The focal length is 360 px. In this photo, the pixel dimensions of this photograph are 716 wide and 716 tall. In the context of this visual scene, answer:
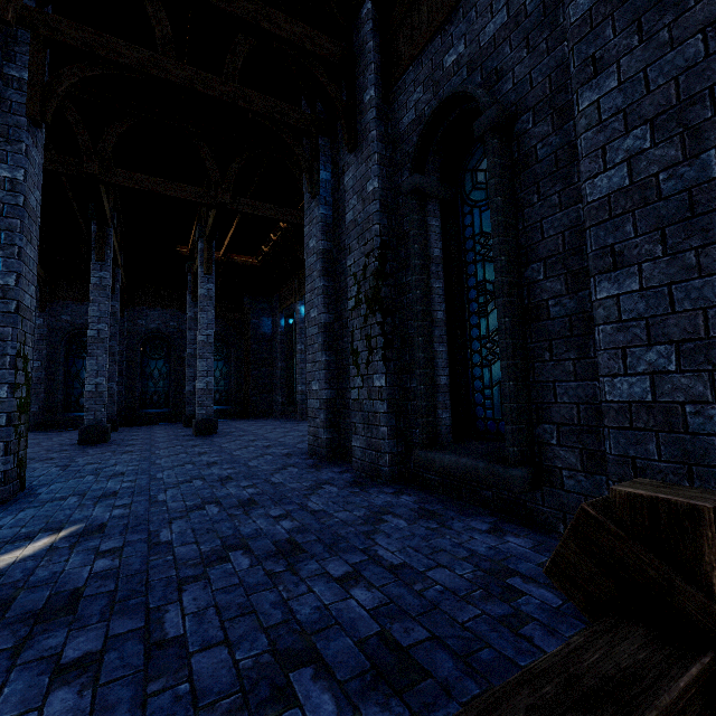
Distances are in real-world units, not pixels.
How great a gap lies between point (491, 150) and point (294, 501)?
437cm

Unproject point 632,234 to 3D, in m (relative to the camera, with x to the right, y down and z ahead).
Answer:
(1.88, -0.85, 2.45)

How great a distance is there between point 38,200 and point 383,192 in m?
5.33

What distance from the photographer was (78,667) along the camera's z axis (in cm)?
174

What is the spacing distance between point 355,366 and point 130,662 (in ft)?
14.4

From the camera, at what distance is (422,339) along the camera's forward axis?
14.7ft

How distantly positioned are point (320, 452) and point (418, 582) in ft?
15.2

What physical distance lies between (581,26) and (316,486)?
541 cm

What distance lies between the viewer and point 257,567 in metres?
2.68

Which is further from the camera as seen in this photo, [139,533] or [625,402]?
[139,533]

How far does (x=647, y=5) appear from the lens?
7.90ft

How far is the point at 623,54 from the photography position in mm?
2523

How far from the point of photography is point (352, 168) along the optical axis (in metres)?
5.99

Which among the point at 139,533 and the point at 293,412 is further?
the point at 293,412

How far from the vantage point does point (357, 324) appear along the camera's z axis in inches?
226

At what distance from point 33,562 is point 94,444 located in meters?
8.96

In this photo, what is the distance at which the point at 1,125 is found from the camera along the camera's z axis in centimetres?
489

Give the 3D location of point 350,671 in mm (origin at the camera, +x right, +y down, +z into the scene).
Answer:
(-34, 1453, 1657)

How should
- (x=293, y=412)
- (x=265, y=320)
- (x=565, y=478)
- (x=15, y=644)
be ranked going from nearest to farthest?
(x=15, y=644) < (x=565, y=478) < (x=293, y=412) < (x=265, y=320)

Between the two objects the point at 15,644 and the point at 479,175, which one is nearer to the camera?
the point at 15,644

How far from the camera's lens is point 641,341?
240 cm

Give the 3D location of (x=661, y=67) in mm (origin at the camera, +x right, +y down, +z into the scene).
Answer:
(1977, -1890, 2330)

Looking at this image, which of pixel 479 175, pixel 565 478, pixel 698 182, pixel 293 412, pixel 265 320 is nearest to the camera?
pixel 698 182
